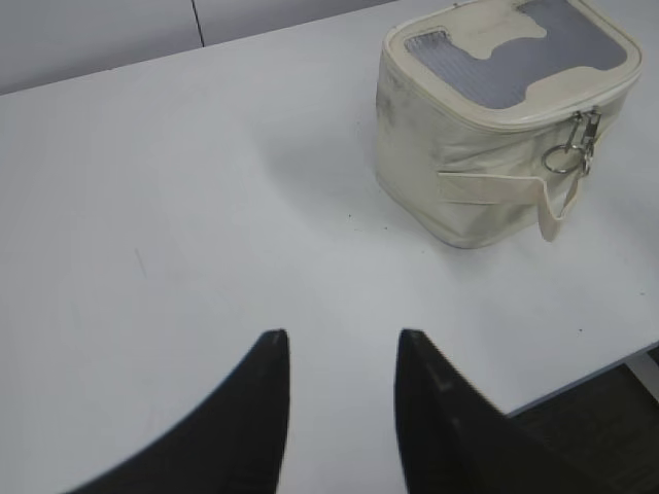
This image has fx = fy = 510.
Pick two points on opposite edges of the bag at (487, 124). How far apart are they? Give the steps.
Physical size ≈ 17.6 cm
Endpoints: (378, 124), (611, 124)
Apparent size = 611 - 378 = 233 px
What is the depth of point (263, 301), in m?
0.410
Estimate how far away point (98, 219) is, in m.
0.479
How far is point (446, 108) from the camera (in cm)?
33.8
